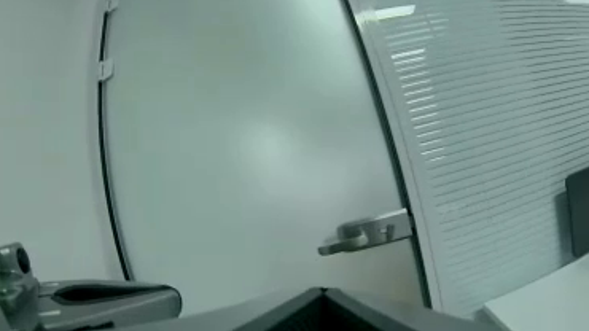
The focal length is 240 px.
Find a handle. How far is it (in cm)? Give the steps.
Position in the image: (370, 236)
Opposite edges: (321, 244), (409, 222)
Size in pixels = √((409 − 321)² + (244 − 222)²) = 91 px
True size ≈ 21.3 cm
Distance from the camera = focal length × true size ÷ size in pixels = 240 × 21.3 ÷ 91 = 56.2 cm
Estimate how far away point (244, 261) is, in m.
0.58
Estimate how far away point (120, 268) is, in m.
0.58
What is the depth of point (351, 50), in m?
0.57
